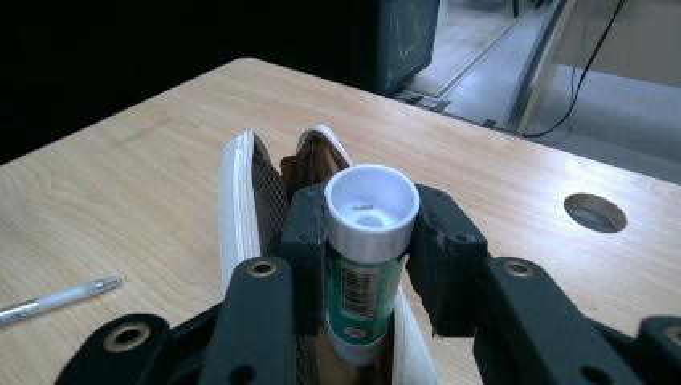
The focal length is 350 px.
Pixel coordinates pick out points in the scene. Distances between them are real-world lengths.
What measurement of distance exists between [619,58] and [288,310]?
1.52 meters

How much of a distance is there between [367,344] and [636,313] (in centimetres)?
22.7

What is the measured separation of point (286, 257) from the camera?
7.5 cm

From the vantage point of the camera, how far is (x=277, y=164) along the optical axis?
37.5cm

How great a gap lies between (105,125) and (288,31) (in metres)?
1.13

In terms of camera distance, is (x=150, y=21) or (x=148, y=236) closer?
(x=148, y=236)

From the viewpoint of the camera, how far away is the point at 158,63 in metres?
1.07

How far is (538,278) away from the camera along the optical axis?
67 millimetres

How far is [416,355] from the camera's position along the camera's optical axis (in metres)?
0.12

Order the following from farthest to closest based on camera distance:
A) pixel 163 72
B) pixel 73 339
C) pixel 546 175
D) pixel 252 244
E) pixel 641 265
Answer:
pixel 163 72, pixel 546 175, pixel 641 265, pixel 73 339, pixel 252 244

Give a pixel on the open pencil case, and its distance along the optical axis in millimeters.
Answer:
(241, 199), 178 millimeters

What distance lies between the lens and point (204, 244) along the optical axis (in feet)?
0.98

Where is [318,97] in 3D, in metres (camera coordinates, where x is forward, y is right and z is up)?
(0.486, -0.029, 0.133)

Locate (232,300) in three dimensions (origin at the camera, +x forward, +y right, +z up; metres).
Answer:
(0.061, -0.019, -0.019)

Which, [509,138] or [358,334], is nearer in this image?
[358,334]

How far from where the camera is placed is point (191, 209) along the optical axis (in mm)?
331

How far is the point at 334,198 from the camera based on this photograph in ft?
0.32

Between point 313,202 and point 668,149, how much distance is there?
6.037ft
